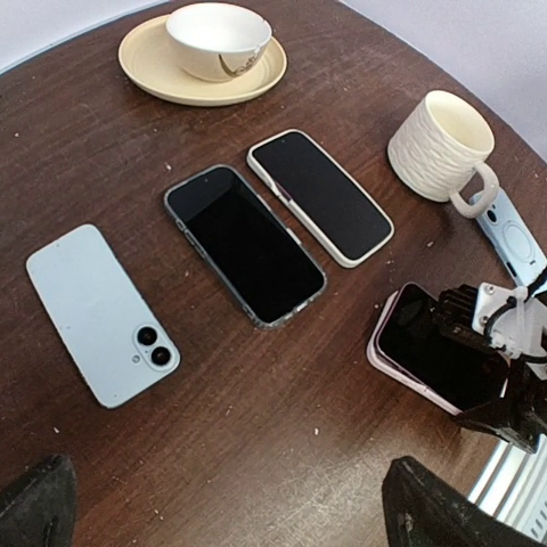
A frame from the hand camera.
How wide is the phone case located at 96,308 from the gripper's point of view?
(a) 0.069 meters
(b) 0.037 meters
(a) 0.069 meters
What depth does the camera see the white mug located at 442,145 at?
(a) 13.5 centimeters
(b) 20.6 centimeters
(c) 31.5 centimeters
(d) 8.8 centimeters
(c) 31.5 centimeters
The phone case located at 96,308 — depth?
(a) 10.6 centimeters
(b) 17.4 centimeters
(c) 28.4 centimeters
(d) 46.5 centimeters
(c) 28.4 centimeters
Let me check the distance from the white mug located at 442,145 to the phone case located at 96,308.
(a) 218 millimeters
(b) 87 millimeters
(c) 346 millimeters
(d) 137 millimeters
(c) 346 millimeters
